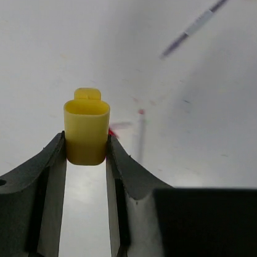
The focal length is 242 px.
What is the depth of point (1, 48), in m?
0.469
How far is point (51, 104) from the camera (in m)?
0.435
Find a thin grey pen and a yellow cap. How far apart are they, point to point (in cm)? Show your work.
Thin grey pen: pixel (198, 23), depth ≈ 37.2 cm
Yellow cap: pixel (87, 124), depth ≈ 12.3 cm
Offset across the image ≈ 21.6 cm
Depth offset = 37.2 − 12.3 = 24.9 cm
Total distance = √(offset across the image² + depth offset²) = √(21.6² + 24.9²) = 33.0 cm
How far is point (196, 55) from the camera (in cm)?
37.2
